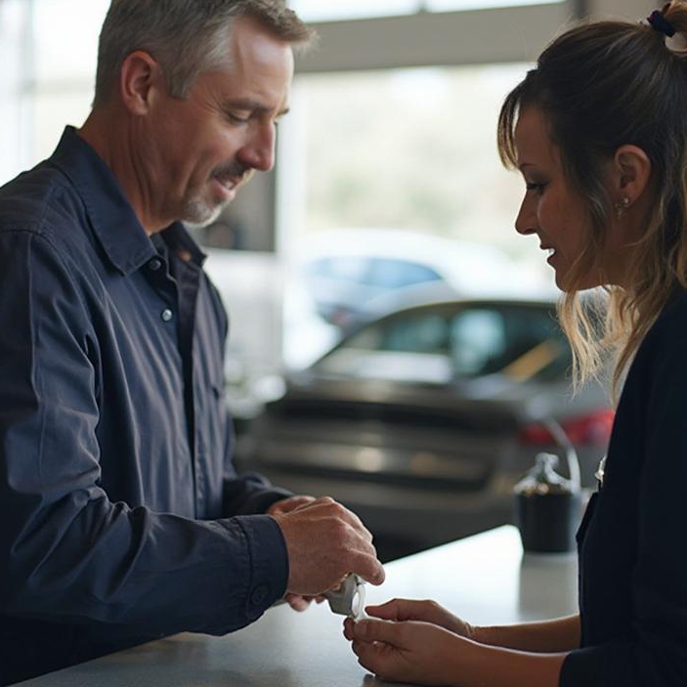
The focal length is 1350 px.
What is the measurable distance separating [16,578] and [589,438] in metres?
3.06

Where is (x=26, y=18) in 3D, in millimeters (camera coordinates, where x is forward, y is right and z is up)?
(10086, -2359, 2425)

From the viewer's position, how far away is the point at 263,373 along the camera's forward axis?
21.6ft

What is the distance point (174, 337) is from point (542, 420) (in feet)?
8.02

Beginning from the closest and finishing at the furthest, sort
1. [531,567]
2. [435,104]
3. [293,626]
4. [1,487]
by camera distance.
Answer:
[1,487] → [293,626] → [531,567] → [435,104]

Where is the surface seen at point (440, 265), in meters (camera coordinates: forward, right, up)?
(9.71, 0.70, 0.56)

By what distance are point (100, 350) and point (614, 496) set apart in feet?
2.17

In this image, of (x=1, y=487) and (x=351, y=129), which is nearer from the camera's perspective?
(x=1, y=487)

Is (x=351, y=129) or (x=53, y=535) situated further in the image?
(x=351, y=129)

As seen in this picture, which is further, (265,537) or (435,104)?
(435,104)

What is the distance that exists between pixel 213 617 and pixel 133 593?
102mm

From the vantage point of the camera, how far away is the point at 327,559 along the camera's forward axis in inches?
61.4

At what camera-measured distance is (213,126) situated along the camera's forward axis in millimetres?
1886

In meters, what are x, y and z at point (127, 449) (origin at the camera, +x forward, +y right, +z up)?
(1.68, -0.27, -0.13)

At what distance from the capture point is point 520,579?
80.0 inches

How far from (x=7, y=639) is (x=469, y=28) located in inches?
279

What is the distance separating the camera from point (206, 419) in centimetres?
195

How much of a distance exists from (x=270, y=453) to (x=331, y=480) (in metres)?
0.28

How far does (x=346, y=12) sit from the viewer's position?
8.71 meters

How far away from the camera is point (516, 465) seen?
4238mm

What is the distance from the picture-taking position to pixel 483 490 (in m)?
4.26

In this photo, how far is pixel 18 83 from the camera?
6.70 m

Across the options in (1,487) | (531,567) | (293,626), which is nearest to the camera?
(1,487)
